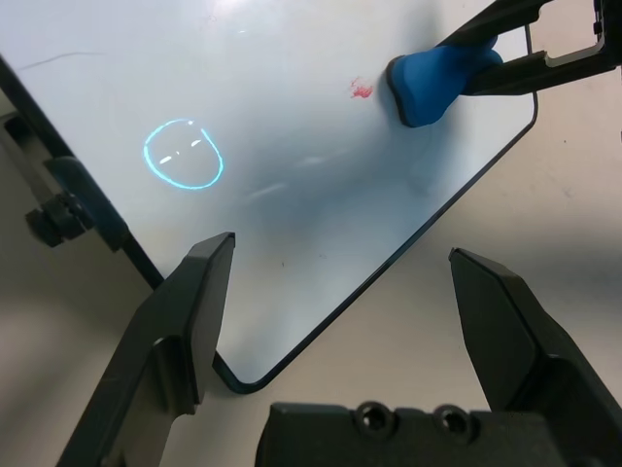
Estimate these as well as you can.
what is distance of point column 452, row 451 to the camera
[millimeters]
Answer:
roughly 56 millimeters
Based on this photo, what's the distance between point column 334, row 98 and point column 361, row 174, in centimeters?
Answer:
roughly 4.3 centimeters
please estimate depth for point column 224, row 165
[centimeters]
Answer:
roughly 16.1 centimeters
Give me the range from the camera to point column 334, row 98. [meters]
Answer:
roughly 0.193 meters
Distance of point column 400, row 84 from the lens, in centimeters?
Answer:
roughly 20.9 centimeters
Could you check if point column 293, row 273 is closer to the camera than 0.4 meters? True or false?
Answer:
true
